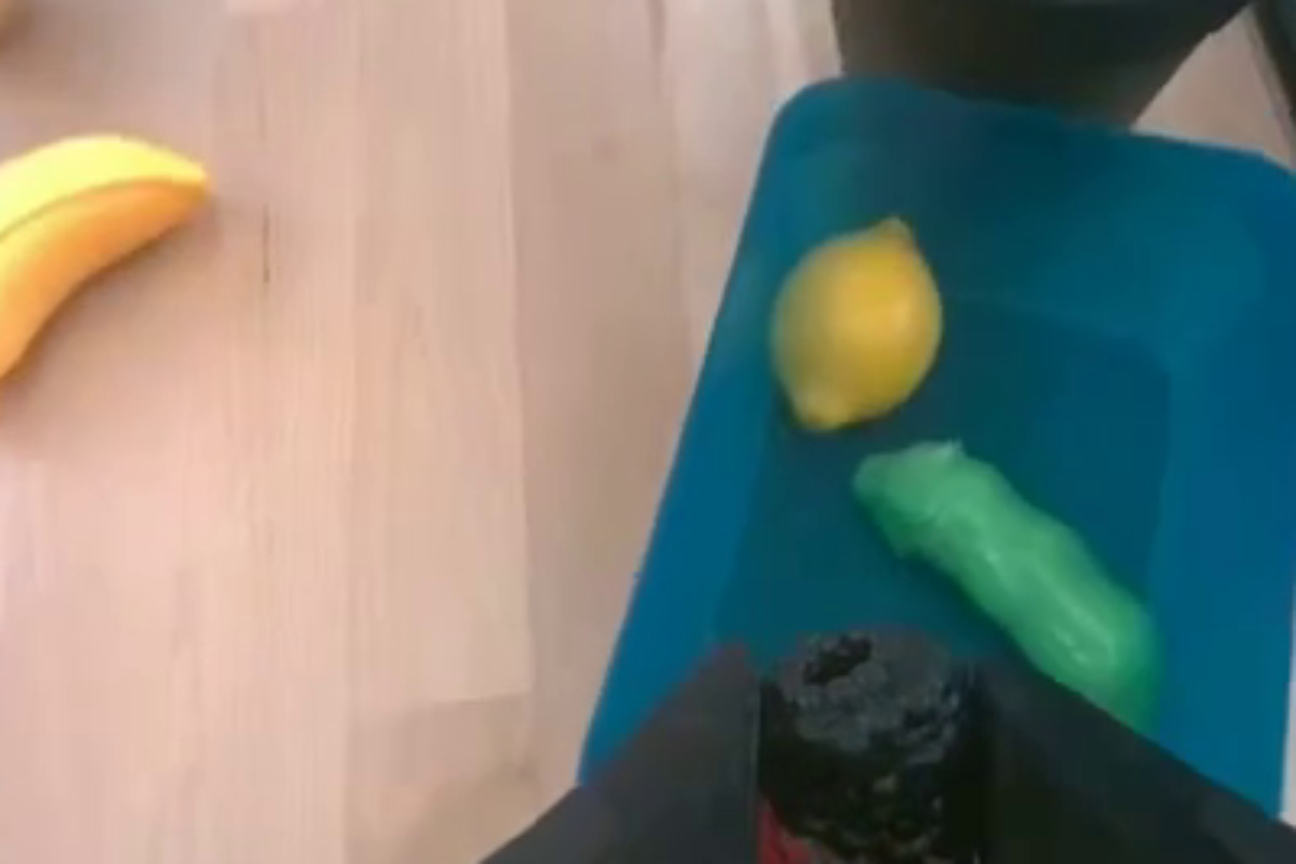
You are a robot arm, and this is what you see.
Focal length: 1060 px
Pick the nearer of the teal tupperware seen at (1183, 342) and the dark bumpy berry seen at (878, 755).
dark bumpy berry

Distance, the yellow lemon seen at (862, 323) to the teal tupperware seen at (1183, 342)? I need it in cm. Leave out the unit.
9.8

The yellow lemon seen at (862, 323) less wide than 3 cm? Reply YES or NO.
NO

